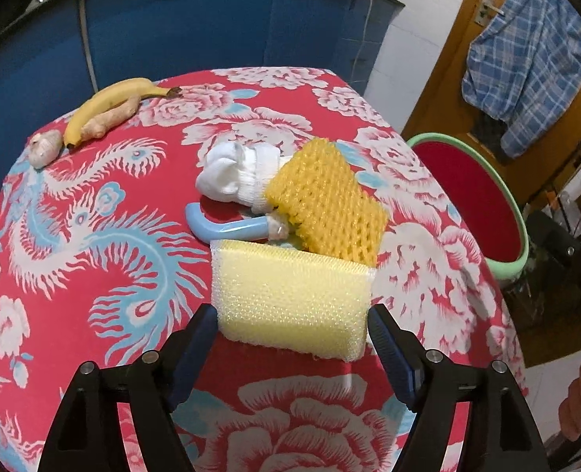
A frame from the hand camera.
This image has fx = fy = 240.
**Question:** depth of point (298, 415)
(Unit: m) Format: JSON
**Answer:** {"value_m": 0.106}

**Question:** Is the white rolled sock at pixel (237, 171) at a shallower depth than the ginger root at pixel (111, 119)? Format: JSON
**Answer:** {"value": true}

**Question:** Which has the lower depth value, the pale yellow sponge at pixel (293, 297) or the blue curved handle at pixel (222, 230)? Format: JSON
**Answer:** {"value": "pale yellow sponge"}

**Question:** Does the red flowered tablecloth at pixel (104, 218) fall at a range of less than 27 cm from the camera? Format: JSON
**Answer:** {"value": true}

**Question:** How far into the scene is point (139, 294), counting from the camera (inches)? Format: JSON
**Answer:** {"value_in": 5.0}

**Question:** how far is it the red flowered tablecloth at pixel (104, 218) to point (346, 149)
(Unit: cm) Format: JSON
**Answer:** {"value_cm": 22.8}

